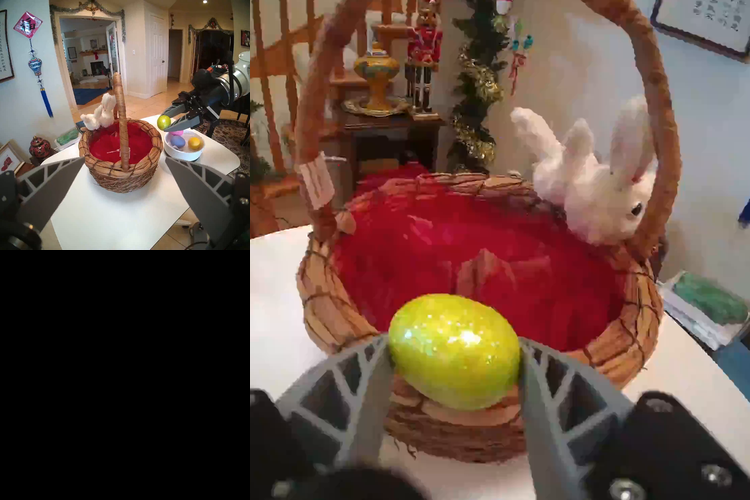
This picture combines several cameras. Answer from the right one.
width of the green egg at (455, 357): 43 millimeters
the green egg at (455, 357) or the basket at (629, 318) nearer camera: the green egg
